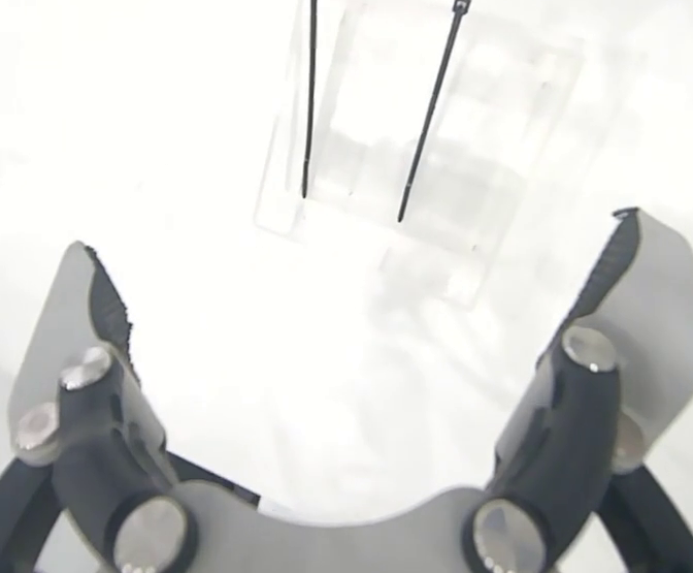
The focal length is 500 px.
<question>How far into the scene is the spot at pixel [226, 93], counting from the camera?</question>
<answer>20.6cm.</answer>
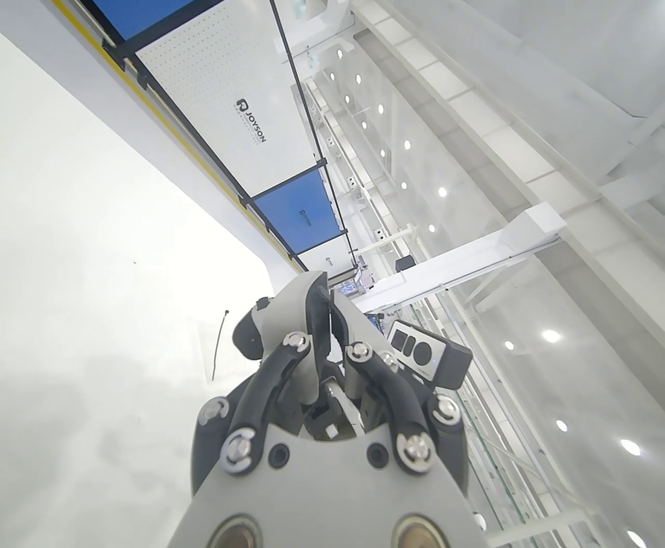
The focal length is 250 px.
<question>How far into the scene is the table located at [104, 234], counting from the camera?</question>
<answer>26.3cm.</answer>
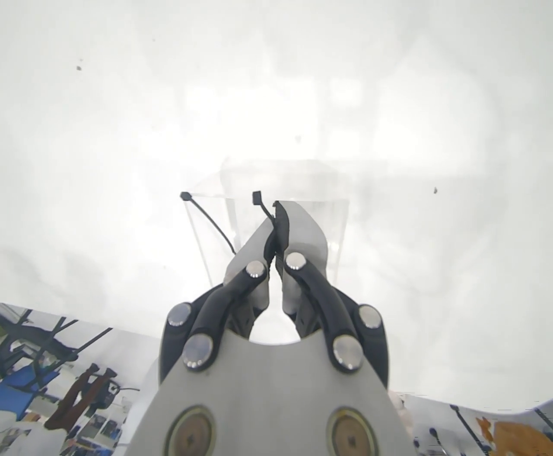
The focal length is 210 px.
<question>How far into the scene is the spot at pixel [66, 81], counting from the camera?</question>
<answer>13.0cm.</answer>
